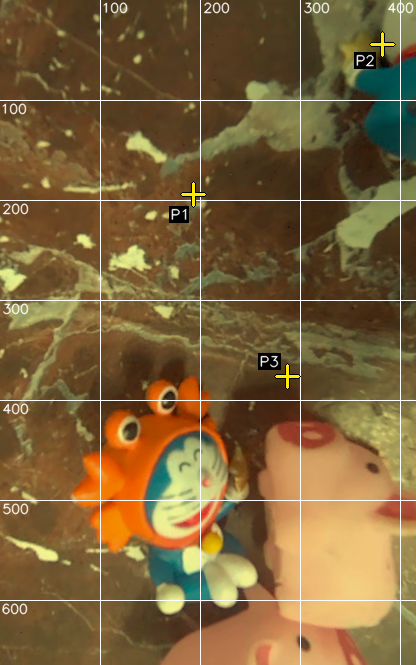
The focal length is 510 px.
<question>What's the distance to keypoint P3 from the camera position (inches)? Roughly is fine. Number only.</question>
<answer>5</answer>
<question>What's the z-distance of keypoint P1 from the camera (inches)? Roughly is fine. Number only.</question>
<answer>5</answer>
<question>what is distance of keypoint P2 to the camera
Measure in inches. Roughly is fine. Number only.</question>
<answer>5</answer>
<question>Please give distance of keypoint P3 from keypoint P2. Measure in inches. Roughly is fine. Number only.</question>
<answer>3</answer>
